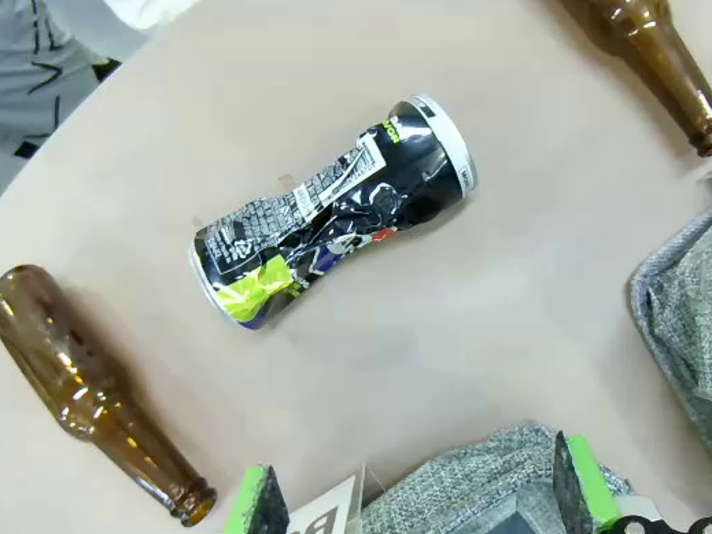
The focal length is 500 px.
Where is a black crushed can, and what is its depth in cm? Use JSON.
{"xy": [332, 213], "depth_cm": 21.3}
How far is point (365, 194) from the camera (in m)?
0.211
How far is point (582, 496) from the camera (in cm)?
10.7
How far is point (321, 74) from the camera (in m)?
0.268
